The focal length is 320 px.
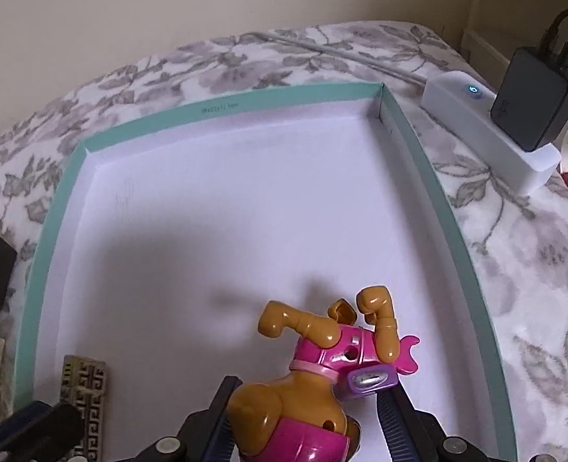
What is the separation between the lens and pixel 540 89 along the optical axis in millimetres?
132

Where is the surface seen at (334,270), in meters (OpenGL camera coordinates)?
(0.025, -0.019, -0.158)

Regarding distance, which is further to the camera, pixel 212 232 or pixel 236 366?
pixel 212 232

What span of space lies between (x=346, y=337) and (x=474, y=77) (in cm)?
32.4

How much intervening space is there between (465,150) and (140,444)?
27.0 centimetres

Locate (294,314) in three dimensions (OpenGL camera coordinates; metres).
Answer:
(0.003, -0.027, -0.103)

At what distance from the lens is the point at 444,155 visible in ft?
0.666

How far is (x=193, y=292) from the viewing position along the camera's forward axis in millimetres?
159

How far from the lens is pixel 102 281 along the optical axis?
6.68 inches

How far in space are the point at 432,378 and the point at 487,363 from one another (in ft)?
0.089

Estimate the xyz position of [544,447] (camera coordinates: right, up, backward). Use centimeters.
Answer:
(13.0, -9.9, -9.4)

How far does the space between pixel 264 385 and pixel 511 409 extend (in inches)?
3.73

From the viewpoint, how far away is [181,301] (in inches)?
6.17

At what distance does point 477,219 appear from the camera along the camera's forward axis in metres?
0.171

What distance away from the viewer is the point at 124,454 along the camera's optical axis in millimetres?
114

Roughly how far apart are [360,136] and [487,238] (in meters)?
0.106

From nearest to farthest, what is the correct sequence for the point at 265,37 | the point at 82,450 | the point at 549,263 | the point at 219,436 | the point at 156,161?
the point at 219,436
the point at 82,450
the point at 549,263
the point at 156,161
the point at 265,37

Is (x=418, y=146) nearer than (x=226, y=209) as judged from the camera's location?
Yes

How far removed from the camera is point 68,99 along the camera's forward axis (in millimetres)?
337

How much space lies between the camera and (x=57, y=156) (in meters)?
0.260

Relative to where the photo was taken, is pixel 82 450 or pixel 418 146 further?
pixel 418 146

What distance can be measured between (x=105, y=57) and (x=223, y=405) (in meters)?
0.456

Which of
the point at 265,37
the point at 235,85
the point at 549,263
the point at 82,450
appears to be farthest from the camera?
the point at 265,37
